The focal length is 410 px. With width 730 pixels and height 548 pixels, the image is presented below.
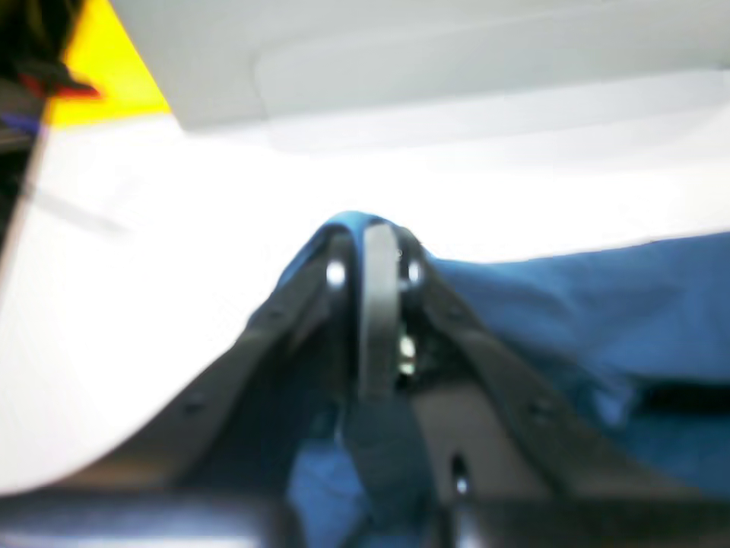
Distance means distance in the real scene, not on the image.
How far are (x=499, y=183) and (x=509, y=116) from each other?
0.337 feet

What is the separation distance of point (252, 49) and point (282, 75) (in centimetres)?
4.2

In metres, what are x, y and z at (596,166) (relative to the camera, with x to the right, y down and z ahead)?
(0.250, -0.116, 0.446)

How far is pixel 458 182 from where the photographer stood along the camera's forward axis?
44.8 cm

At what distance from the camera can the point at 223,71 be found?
0.472 meters

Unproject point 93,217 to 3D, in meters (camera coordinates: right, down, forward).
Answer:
(-0.305, -0.064, 0.465)

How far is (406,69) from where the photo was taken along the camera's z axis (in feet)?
1.577

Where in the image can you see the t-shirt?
[632, 319]

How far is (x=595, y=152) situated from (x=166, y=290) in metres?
0.477

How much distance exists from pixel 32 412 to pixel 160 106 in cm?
38.3

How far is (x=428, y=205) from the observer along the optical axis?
0.437 metres

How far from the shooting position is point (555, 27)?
1.492ft

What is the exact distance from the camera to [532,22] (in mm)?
450

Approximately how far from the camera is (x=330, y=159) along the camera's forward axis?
0.476 m

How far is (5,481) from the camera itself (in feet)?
1.108
